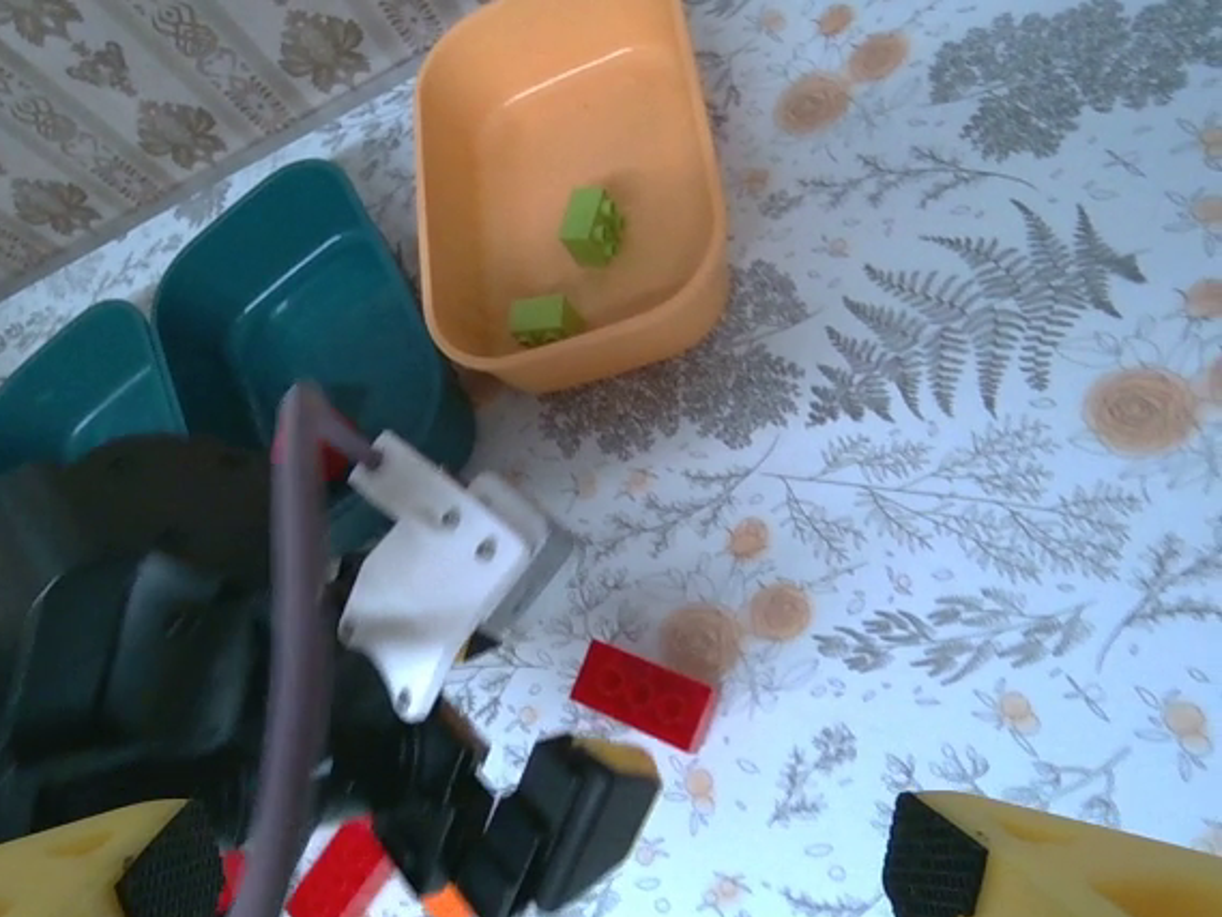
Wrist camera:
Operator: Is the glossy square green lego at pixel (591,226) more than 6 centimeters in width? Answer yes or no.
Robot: no
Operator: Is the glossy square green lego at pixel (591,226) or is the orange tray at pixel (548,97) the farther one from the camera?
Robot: orange tray
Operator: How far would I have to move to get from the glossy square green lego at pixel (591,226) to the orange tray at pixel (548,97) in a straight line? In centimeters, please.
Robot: 13.4
